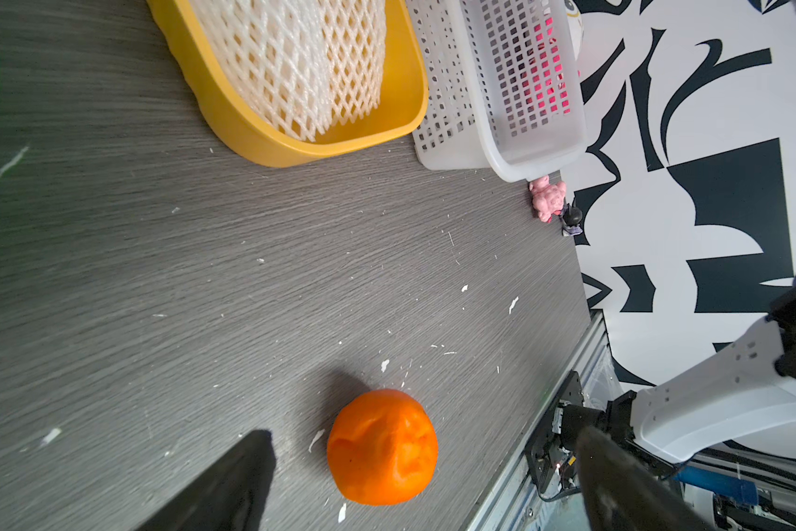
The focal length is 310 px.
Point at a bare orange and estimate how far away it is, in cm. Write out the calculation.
Pixel: (382, 441)
Opposite edges: (327, 447), (437, 447)
Span in the image = 437 - 327 = 110 px
Real span ~ 7.7 cm
Depth = focal length * real span / span in the image = 310 * 7.7 / 110 = 21.7 cm
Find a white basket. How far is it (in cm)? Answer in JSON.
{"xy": [494, 45], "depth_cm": 42.4}
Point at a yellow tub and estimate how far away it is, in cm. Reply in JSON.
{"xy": [254, 139], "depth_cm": 17.0}
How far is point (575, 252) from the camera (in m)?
0.64
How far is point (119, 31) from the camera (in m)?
0.17
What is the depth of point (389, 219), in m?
0.30
